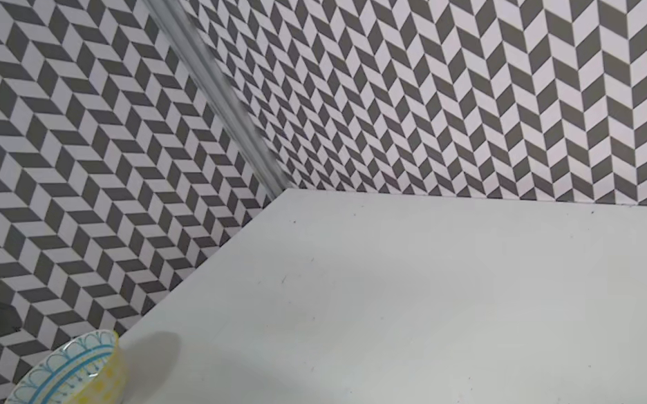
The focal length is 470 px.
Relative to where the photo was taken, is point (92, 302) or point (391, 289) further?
point (92, 302)

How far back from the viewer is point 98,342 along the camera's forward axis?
2.043 ft

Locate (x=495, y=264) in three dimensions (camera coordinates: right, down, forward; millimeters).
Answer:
(177, 58, 450)

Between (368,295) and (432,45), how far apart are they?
258mm

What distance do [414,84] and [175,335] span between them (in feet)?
1.323

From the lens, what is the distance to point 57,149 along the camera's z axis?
28.75 inches

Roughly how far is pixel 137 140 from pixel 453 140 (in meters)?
0.474

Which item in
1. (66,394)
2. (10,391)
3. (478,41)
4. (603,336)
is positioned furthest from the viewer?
(10,391)

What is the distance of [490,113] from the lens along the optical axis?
502 mm

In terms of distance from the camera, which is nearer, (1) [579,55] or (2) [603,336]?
(2) [603,336]

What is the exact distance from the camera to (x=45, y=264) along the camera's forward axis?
2.364ft

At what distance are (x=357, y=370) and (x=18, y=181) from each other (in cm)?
50.4

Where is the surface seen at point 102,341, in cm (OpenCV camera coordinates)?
(-24.9, 16.0, 62.1)

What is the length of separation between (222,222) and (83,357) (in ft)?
1.024

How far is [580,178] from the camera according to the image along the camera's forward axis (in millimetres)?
460

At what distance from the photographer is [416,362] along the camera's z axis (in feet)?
1.311

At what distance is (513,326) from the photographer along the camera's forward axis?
0.378 m

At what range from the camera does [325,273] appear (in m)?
0.581

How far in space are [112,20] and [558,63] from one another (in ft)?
1.976

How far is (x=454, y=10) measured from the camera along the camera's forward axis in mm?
469

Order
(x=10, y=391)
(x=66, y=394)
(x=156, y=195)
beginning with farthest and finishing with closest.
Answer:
1. (x=156, y=195)
2. (x=10, y=391)
3. (x=66, y=394)

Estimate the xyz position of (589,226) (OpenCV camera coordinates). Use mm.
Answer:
(270, 19, 427)

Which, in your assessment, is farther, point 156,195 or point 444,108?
point 156,195
